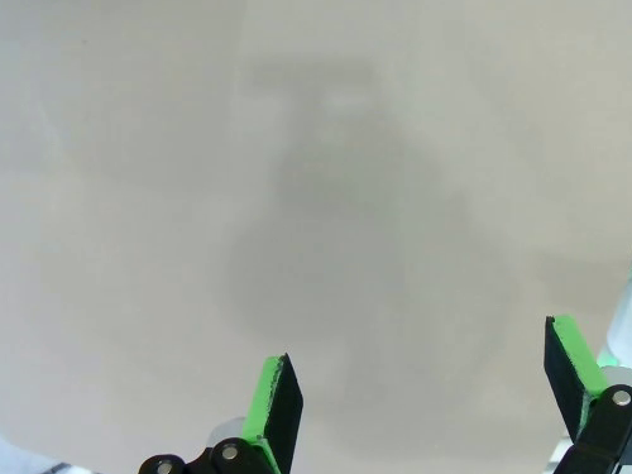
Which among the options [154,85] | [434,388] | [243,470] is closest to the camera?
[243,470]

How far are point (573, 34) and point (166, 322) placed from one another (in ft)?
1.177

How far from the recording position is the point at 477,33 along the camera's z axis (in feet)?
0.847

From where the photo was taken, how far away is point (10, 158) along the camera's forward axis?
30.0cm

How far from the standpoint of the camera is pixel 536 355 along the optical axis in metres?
0.326

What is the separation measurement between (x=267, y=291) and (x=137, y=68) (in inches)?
7.00

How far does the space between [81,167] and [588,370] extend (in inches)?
12.70

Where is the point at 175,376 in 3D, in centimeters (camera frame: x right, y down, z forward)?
(-11.5, 11.1, 34.7)

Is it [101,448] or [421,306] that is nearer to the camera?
[421,306]

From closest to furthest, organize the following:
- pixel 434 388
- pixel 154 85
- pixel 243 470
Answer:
pixel 243 470 → pixel 154 85 → pixel 434 388

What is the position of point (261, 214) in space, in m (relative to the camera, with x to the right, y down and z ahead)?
(-0.037, -0.015, 0.303)

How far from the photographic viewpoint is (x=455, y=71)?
267 millimetres

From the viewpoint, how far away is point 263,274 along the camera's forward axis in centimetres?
31.6

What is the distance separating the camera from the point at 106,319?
13.20 inches

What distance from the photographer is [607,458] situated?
0.212ft

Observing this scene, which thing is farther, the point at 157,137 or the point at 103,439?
the point at 103,439

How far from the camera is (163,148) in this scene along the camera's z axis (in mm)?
292

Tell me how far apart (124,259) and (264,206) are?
115mm

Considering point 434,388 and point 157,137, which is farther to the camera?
point 434,388

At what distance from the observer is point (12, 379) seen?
14.40 inches

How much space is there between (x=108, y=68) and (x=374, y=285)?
238 mm

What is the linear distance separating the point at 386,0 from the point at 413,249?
165mm

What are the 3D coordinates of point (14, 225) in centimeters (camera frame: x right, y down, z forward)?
(-24.5, -1.0, 31.6)
